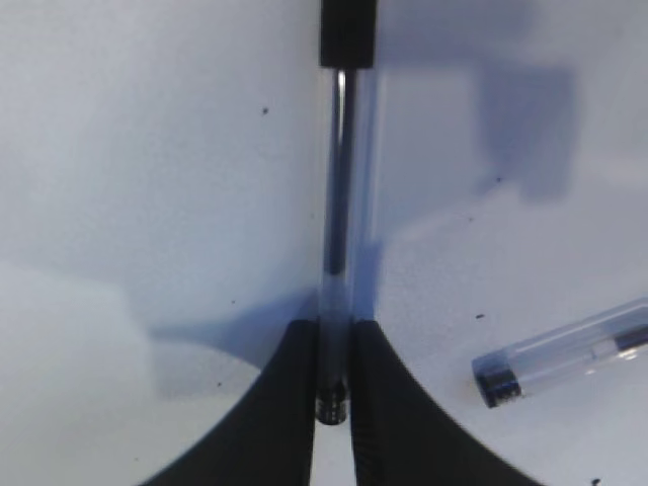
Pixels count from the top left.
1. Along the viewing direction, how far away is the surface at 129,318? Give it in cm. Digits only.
11.4
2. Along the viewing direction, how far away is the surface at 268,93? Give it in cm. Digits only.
10.0
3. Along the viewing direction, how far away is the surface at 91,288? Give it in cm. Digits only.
11.1
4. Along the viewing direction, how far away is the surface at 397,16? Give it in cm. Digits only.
9.8
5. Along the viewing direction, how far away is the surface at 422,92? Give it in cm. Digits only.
10.3
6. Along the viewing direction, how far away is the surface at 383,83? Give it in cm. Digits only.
10.2
